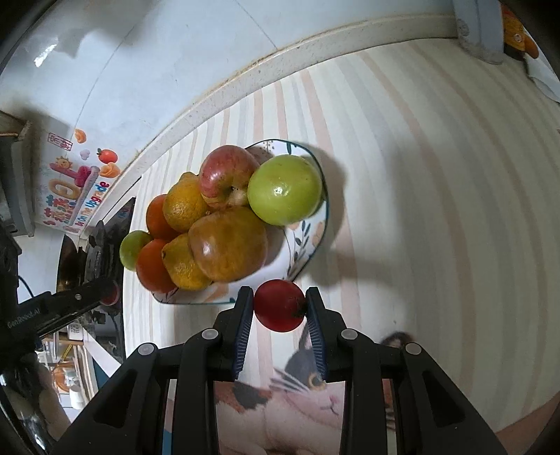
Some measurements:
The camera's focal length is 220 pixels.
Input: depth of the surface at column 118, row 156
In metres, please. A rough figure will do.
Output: 0.40
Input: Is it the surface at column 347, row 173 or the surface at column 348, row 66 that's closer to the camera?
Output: surface at column 347, row 173
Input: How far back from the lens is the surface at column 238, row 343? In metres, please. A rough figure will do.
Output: 0.08
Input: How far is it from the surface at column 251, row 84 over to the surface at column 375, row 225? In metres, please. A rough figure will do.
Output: 0.29
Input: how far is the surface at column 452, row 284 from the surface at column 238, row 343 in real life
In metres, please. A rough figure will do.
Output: 0.15
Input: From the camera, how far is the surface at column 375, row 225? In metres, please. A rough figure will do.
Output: 0.16
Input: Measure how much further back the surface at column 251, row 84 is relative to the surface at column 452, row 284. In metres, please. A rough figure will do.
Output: 0.16
